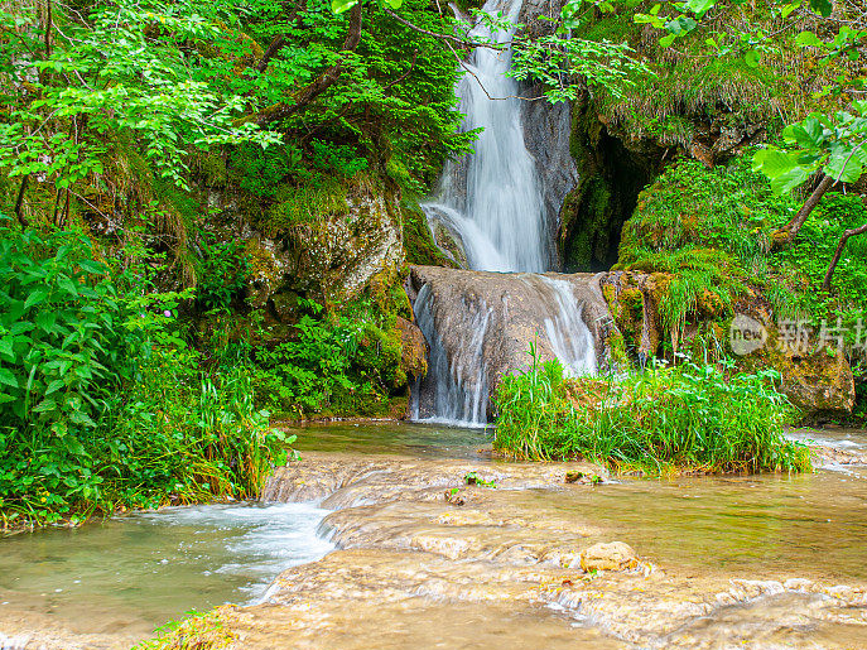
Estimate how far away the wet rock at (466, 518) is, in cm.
359.2
